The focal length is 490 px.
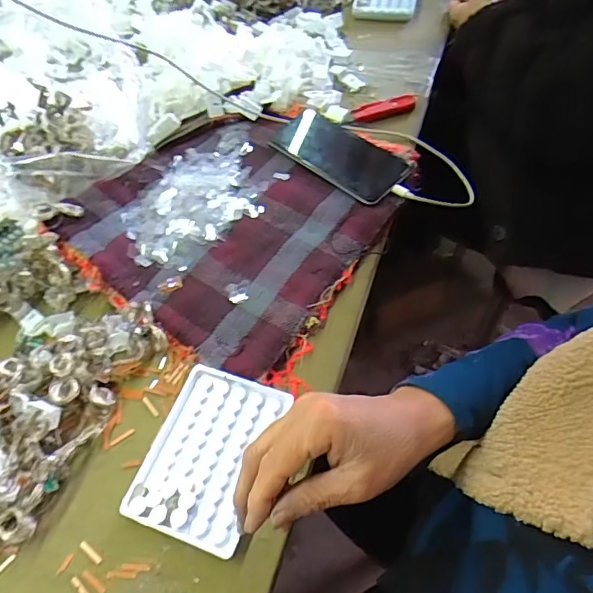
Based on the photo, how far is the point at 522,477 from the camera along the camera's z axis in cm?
29.5

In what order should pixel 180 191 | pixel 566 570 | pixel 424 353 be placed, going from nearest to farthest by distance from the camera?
pixel 566 570 → pixel 180 191 → pixel 424 353

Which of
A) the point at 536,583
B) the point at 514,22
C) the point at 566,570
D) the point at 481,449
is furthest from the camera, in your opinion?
the point at 514,22

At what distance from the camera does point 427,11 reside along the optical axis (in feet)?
2.595

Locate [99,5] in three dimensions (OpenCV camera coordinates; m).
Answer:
(-0.340, -0.502, 0.851)

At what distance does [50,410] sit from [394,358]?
1002mm

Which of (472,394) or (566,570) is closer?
(566,570)

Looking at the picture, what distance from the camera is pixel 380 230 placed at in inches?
19.96

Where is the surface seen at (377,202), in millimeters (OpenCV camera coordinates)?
(85, -100, 522)

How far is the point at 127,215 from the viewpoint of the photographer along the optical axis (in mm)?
528

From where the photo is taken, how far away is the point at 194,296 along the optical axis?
474mm

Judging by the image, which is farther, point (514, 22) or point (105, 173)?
point (514, 22)

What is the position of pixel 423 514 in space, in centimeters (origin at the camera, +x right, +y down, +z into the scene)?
(12.2, 21.0, 47.5)

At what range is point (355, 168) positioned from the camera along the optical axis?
54.1 cm

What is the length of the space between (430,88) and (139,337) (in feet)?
1.657

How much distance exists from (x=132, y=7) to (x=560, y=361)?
2.824 ft

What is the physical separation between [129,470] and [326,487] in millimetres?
187

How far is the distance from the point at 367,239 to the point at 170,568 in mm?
337

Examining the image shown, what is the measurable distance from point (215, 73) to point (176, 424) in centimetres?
44.7

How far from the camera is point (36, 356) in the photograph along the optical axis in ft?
1.449

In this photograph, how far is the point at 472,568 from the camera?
32.4 cm

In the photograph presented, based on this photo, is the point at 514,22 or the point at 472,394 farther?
the point at 514,22

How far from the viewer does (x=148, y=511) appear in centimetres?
36.6
